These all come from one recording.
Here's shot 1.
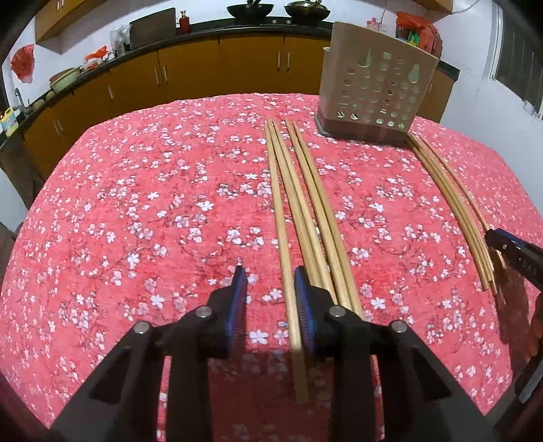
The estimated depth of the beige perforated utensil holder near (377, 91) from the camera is 17.9 centimetres.
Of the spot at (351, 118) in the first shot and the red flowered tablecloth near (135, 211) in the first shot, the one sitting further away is the spot at (351, 118) in the first shot.
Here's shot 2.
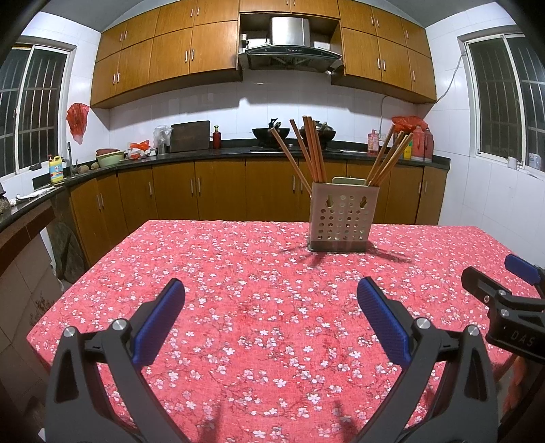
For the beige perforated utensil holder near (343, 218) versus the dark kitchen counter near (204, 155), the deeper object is the dark kitchen counter.
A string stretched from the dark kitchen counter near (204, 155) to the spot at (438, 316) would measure 154.6 centimetres.
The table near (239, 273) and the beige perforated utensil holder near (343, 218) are 22.2 centimetres apart.
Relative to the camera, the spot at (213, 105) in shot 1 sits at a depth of 28.7 centimetres.
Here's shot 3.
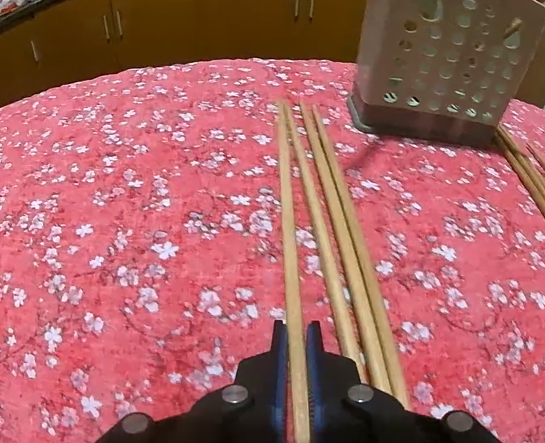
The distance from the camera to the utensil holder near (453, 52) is 17.6 centimetres.
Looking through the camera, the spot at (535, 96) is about 132.9 centimetres away.
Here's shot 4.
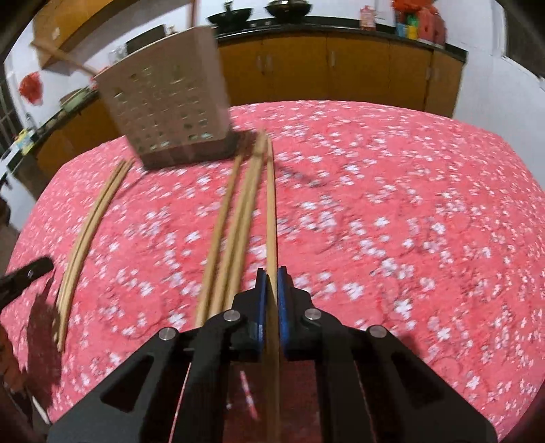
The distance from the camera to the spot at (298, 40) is 86.4 centimetres.
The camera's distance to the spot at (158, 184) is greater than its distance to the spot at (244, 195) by 3.4 centimetres.
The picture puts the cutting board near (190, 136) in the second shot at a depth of 181.3 centimetres.
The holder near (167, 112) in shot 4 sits 17.1 centimetres from the camera.
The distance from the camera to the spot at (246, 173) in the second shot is 147.5 centimetres.
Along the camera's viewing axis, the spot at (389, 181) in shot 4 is 17.2 centimetres out.
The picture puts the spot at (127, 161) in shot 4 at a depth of 25.5 centimetres.
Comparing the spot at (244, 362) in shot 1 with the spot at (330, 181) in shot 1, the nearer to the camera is the spot at (244, 362) in shot 1.
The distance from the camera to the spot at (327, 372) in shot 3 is 8.5 centimetres.
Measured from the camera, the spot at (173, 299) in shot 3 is 13.7 centimetres away.
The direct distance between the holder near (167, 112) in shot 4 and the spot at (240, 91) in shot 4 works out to 119.4 centimetres.
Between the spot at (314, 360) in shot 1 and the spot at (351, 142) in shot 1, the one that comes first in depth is the spot at (314, 360) in shot 1.
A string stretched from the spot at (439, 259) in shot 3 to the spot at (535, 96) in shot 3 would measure 203.1 centimetres.
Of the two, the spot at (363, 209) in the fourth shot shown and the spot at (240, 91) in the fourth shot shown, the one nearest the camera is the spot at (363, 209) in the fourth shot shown.
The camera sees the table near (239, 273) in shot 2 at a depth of 35.1 centimetres.
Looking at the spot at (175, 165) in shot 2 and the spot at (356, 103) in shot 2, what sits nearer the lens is the spot at (175, 165) in shot 2.
